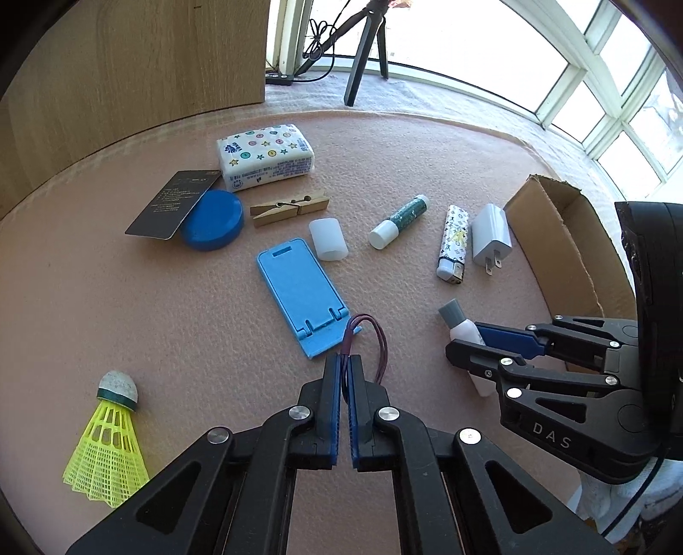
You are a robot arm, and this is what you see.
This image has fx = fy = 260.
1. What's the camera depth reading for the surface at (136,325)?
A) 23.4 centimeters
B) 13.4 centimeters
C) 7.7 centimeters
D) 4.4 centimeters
B
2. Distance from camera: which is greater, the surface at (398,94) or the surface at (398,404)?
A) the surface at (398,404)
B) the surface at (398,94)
B
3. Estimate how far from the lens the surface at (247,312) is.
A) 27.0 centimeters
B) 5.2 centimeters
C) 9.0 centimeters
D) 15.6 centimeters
D
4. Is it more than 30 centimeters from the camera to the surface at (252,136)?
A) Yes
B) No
B
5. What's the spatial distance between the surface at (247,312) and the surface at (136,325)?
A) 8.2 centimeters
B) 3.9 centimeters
A
